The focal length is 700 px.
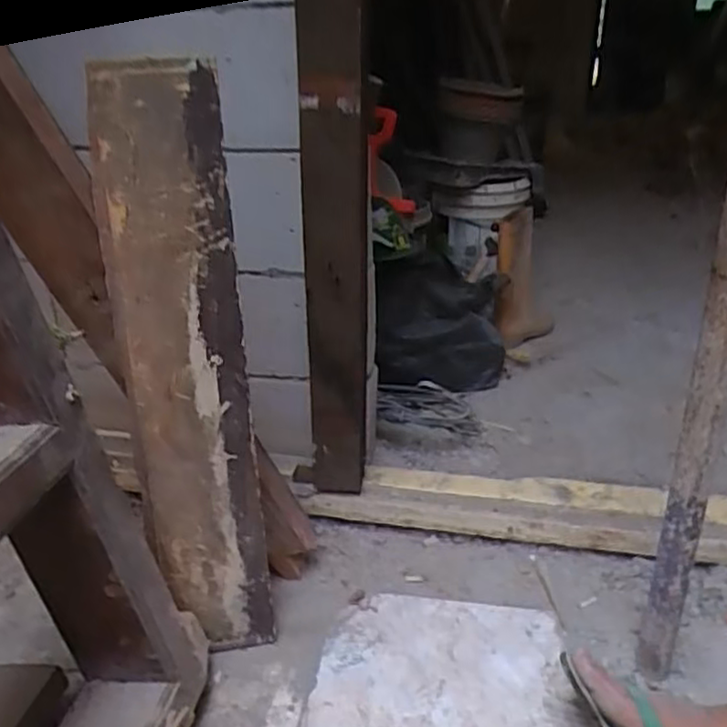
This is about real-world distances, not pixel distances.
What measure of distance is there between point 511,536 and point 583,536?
0.111 meters

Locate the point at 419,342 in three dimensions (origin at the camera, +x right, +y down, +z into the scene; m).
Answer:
(0.124, -0.045, 1.541)

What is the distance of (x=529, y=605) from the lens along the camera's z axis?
3.394 feet

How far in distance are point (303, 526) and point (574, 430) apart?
0.709 m

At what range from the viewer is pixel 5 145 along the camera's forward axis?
813 millimetres

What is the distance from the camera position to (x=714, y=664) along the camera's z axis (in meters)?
0.932

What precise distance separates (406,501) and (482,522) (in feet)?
0.417

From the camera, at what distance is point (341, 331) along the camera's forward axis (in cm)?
106.8

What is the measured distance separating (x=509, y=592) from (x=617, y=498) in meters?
0.252

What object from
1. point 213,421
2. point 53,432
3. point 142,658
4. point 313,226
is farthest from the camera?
point 313,226

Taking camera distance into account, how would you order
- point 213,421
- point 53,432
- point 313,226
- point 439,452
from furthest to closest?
point 439,452, point 313,226, point 213,421, point 53,432

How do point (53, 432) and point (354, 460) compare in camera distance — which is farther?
point (354, 460)

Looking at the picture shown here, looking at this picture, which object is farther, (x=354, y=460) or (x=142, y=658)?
(x=354, y=460)

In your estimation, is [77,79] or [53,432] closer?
[53,432]

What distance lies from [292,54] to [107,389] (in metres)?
0.659

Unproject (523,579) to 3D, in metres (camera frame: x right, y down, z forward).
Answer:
(0.248, 0.334, 1.082)

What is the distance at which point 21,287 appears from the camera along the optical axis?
2.232 ft

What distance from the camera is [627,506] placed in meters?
1.127

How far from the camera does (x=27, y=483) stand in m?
0.657

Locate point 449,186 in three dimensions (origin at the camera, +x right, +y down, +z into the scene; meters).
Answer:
(0.239, -0.489, 1.938)

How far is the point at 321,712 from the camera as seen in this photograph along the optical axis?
89.0cm

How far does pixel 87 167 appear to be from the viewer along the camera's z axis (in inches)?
32.97

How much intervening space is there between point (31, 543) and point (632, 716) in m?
0.689
